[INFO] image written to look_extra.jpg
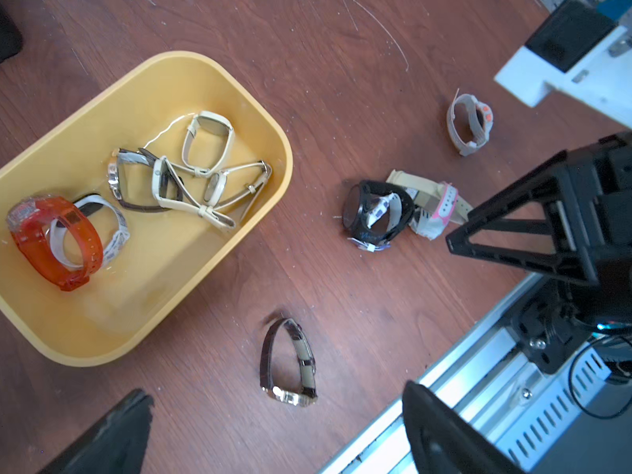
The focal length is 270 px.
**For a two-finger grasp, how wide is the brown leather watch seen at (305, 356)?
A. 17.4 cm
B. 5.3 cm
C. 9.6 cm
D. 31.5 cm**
B

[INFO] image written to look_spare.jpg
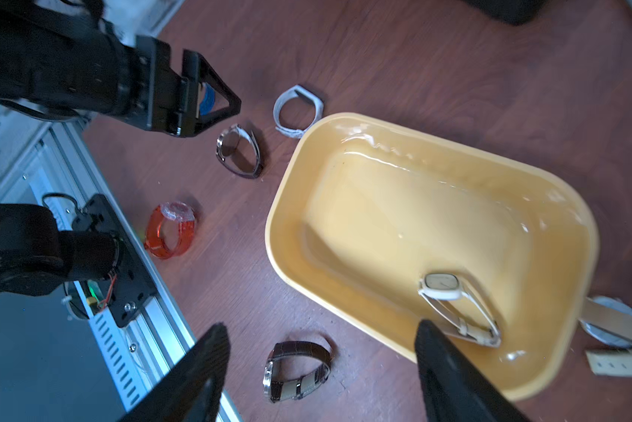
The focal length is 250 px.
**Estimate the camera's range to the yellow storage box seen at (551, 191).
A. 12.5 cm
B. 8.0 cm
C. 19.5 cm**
C

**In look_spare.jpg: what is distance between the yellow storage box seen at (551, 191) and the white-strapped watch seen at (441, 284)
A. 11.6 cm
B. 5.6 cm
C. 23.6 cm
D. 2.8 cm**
A

